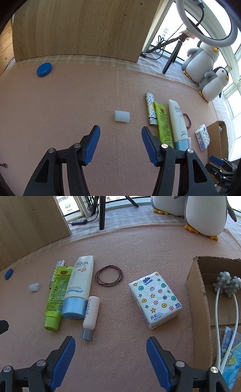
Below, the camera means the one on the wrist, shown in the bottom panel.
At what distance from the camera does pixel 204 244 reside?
252 millimetres

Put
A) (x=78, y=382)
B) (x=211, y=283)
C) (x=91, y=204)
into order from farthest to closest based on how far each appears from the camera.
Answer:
1. (x=91, y=204)
2. (x=211, y=283)
3. (x=78, y=382)

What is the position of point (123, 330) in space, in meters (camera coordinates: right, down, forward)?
(0.005, 0.055, 0.189)

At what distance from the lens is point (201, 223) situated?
0.773ft

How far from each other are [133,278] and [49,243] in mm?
355

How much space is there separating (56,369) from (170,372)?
0.238 feet

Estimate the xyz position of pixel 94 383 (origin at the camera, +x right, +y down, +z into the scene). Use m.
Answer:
(-0.037, 0.134, 0.153)

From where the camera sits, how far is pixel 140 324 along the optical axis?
0.618 ft

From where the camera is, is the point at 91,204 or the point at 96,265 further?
the point at 91,204

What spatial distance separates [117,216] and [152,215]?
0.387 ft

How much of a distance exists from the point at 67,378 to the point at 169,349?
0.169 m

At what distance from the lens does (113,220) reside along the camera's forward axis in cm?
36.9

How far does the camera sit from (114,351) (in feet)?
0.573

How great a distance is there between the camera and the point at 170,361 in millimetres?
73

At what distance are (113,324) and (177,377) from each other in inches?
5.68

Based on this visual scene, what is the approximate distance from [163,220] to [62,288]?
1.126ft

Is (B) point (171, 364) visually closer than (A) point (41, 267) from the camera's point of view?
Yes

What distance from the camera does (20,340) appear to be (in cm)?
21.0

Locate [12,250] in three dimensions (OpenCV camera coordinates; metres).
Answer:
(-0.449, -0.201, 0.365)

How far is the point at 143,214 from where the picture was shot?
36.2 cm

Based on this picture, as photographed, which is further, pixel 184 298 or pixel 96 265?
pixel 96 265

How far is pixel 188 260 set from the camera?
23.3 centimetres

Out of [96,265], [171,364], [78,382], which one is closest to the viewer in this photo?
[171,364]
